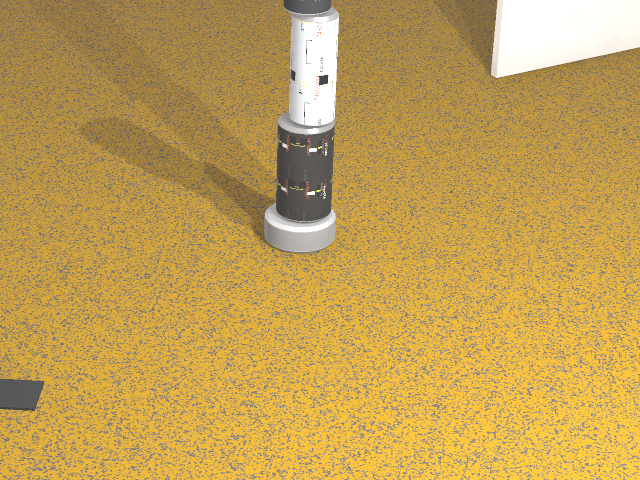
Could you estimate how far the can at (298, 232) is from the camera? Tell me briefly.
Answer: Depth: 1.89 meters.
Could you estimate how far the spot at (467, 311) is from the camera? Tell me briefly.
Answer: Depth: 1.80 meters.
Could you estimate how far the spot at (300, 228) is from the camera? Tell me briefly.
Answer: Depth: 1.89 meters.
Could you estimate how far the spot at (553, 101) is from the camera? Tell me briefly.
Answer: Depth: 2.34 meters.
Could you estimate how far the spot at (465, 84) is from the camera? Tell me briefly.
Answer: Depth: 2.38 meters.
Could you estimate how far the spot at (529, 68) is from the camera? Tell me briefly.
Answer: Depth: 2.43 meters.
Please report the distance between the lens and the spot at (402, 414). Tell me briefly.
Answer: I'd estimate 1.61 meters.
